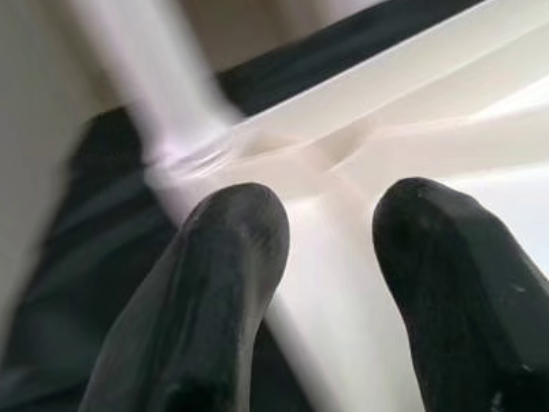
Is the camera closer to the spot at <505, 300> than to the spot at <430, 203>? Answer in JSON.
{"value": true}
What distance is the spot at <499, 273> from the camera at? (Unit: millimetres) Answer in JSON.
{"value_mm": 66}
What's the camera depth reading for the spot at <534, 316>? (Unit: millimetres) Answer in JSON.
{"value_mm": 61}
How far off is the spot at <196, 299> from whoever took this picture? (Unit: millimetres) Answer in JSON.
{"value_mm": 63}
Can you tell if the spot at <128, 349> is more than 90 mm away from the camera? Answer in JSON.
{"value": false}
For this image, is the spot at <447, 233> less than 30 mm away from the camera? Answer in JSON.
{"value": false}
